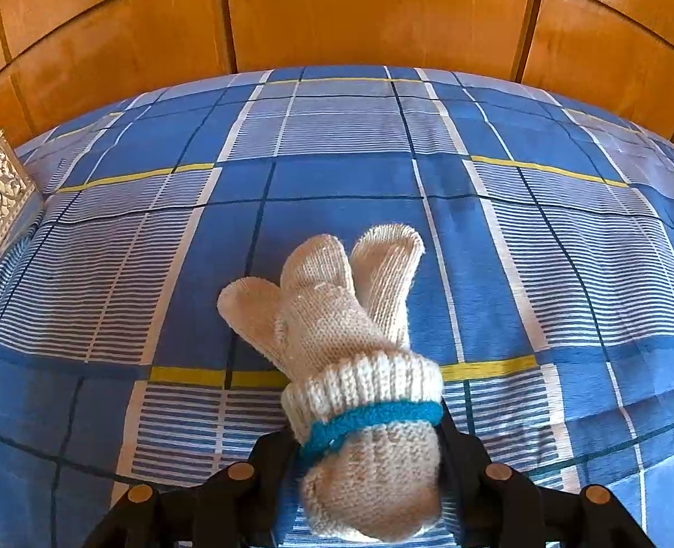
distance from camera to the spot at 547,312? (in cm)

14

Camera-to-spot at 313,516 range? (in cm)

8

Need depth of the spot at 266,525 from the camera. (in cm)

6

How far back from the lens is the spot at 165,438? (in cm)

11

